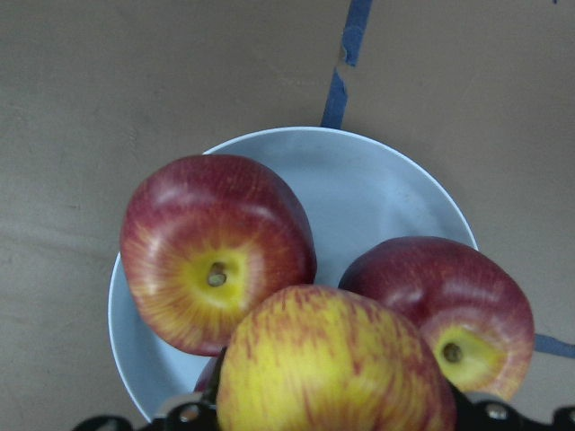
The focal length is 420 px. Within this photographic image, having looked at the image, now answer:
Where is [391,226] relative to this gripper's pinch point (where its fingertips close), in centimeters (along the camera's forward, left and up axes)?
(5.3, -4.0, 5.3)

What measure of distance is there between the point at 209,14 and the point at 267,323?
0.15 m

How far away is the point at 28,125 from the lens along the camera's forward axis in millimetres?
200

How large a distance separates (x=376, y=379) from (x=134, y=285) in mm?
90

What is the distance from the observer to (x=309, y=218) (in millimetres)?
210

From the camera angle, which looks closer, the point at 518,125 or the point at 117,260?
the point at 117,260

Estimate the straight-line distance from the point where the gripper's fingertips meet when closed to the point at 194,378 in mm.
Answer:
88

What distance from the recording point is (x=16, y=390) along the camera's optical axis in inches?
8.74

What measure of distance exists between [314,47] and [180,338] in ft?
0.48

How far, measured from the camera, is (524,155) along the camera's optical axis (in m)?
0.22

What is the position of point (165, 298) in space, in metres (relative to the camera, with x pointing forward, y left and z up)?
(0.144, 0.042, -0.028)

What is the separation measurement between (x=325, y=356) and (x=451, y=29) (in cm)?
17.7

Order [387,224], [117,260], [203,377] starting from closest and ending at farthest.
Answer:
[203,377] → [117,260] → [387,224]

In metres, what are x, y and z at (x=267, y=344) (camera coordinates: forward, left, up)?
(0.109, 0.006, -0.033)

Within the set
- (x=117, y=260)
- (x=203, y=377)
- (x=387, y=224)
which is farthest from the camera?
(x=387, y=224)

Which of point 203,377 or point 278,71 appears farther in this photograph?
point 278,71

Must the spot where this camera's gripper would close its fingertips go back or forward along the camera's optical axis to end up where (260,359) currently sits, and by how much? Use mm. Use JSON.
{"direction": "back", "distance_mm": 53}

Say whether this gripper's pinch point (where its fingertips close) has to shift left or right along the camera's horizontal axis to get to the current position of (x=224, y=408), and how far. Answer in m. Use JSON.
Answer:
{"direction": "left", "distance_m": 0.029}

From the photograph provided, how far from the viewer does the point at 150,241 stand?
0.466 feet

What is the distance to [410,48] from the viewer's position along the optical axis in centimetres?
20.5

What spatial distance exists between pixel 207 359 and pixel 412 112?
0.539 feet

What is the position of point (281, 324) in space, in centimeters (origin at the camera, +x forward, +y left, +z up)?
(11.2, 0.2, -2.9)

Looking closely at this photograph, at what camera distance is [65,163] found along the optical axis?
204 mm

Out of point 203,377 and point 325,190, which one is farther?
point 325,190

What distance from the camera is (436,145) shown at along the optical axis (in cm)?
21.3

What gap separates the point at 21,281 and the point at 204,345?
0.12m

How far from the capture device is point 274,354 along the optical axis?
0.11 meters
